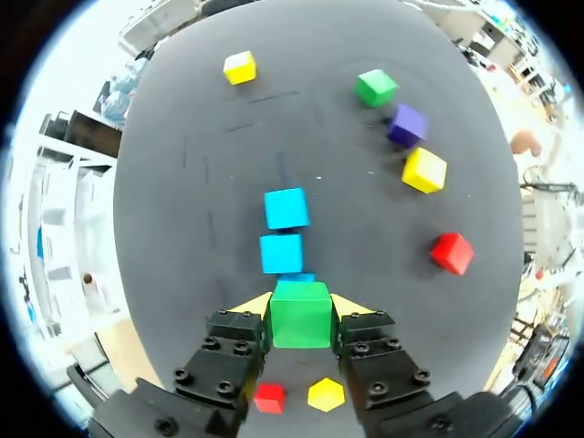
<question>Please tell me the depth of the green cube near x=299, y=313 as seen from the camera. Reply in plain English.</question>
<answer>The green cube near x=299, y=313 is at a depth of 9.1 centimetres.</answer>
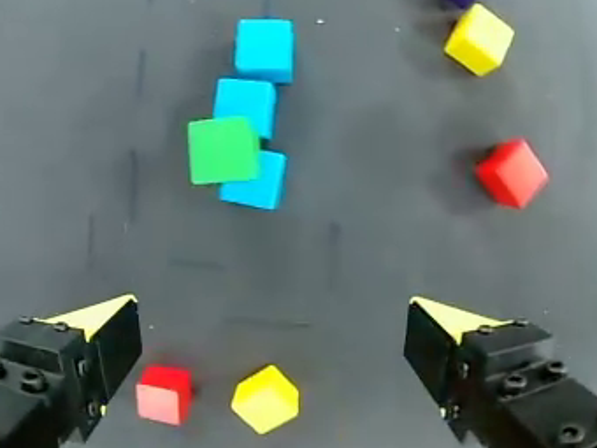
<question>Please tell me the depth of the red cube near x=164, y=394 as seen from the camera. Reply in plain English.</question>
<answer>The red cube near x=164, y=394 is at a depth of 21.3 centimetres.</answer>
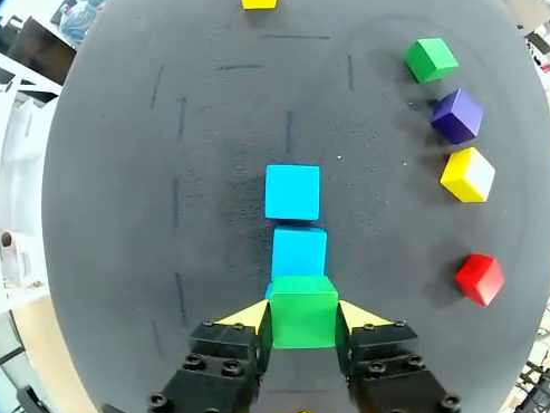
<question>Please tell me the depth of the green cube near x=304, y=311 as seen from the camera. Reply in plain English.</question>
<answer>The green cube near x=304, y=311 is at a depth of 9.4 centimetres.</answer>
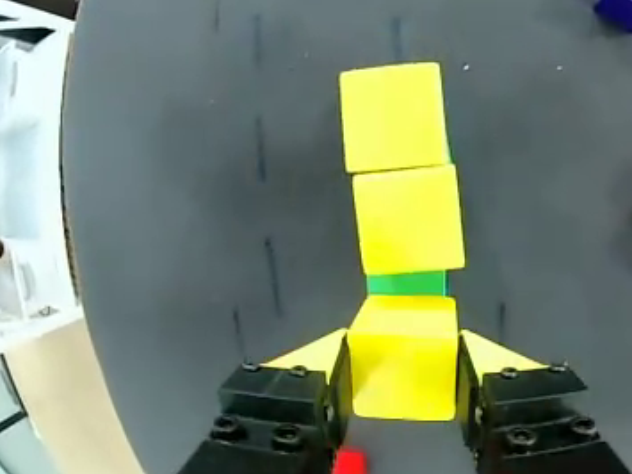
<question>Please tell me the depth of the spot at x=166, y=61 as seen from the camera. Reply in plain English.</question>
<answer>The spot at x=166, y=61 is at a depth of 22.8 centimetres.</answer>
